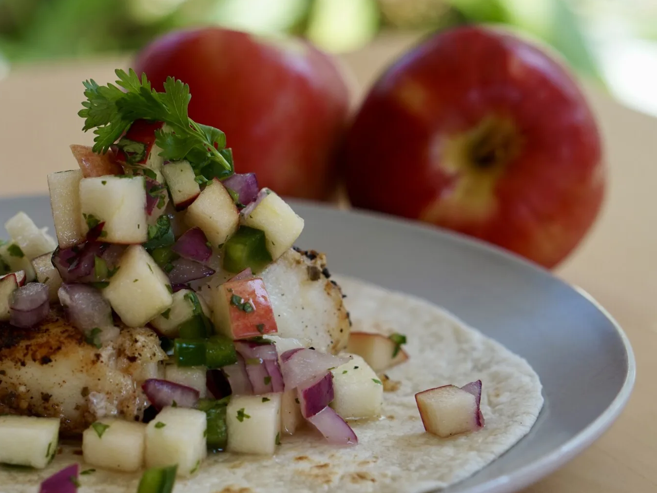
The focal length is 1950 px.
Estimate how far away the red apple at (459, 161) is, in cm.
58.9
